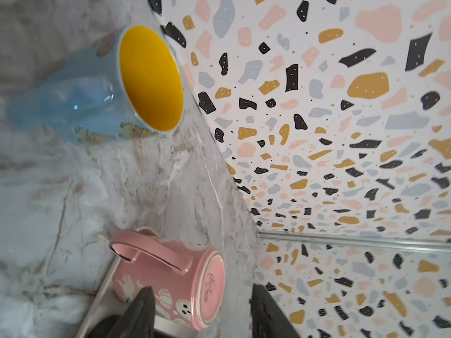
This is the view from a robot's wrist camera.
### Suppose another picture is butted against this photo's left edge. Is the blue butterfly mug at pixel (89, 104) nearer that shared border than the opposite edge?
yes

### Judging sizes from this photo as if everything were the same distance away, would you overestimate or underestimate the size of the pink mug at pixel (168, 284) relative to the blue butterfly mug at pixel (89, 104)?
underestimate

### If a level laser beam moves upward across the image from its bottom, which of the pink mug at pixel (168, 284) or the blue butterfly mug at pixel (89, 104) does it cross first?
the pink mug

### Does a rightward nudge carry the blue butterfly mug at pixel (89, 104) away from the centre or toward the centre of the image?
toward the centre

